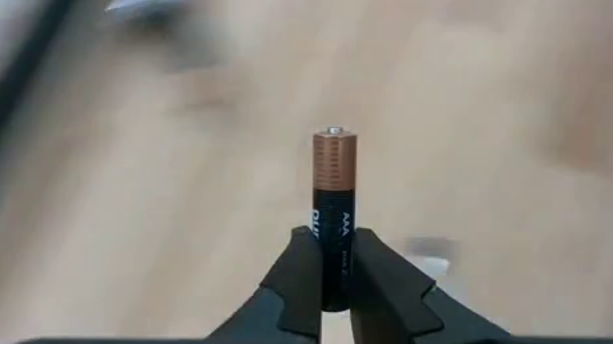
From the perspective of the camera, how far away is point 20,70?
0.655 ft

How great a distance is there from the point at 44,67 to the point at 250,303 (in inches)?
7.55

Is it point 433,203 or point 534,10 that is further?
point 534,10

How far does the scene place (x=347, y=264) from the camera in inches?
3.65

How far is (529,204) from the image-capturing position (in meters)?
0.242

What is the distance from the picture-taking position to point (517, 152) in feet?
0.799

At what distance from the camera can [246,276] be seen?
0.690ft

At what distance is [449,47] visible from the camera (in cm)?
24.3

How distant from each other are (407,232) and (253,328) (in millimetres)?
178

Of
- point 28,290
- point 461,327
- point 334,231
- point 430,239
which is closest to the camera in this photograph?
point 461,327

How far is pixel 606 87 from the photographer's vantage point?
0.259 metres

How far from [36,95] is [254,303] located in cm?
18.8

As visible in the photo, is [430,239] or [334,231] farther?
[430,239]

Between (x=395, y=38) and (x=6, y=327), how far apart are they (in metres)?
0.238

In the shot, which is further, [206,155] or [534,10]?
[534,10]

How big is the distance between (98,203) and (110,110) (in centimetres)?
4.5

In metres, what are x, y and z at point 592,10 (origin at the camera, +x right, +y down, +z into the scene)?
(0.172, -0.098, 0.263)

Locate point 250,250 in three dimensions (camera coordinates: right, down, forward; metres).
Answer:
(-0.028, 0.038, 0.212)

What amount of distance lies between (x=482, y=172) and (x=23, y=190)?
23.2 cm

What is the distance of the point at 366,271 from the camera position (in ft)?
0.265

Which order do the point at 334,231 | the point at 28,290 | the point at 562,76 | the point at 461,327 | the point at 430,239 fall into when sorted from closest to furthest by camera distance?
the point at 461,327
the point at 334,231
the point at 28,290
the point at 430,239
the point at 562,76

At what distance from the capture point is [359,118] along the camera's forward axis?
0.229 meters

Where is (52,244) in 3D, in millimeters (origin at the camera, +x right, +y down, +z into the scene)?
(-117, 34, 196)
